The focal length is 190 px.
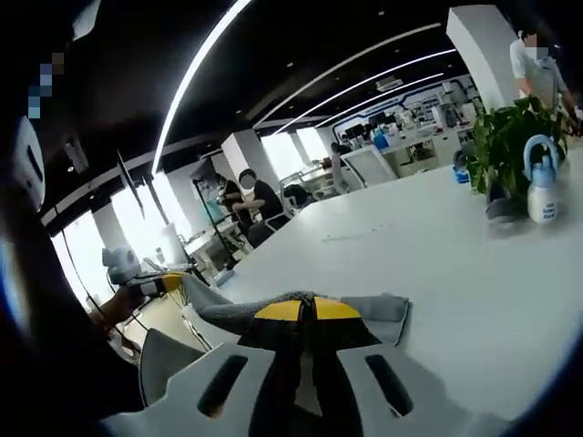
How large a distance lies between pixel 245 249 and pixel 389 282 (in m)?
2.570

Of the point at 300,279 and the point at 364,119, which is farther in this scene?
the point at 364,119

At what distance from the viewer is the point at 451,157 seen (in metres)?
1.950

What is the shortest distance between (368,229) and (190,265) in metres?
0.883

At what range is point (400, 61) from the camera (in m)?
3.276

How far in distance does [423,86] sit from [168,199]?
8371 mm

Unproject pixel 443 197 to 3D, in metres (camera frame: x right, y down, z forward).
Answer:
(0.546, -0.059, 0.594)

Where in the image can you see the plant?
(502, 137)

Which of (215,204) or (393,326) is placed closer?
(393,326)

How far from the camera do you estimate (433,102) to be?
174.45 inches

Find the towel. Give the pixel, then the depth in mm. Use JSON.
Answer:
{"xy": [388, 310], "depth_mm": 309}

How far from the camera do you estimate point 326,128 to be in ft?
18.872

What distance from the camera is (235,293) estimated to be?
0.655 meters

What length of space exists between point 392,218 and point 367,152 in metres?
0.713

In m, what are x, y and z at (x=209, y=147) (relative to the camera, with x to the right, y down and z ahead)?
(-2.559, -1.816, 4.695)

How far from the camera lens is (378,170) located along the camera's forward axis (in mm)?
1294

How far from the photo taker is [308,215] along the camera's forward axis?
48.88 inches

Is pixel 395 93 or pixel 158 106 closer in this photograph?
pixel 158 106

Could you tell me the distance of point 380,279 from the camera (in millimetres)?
410
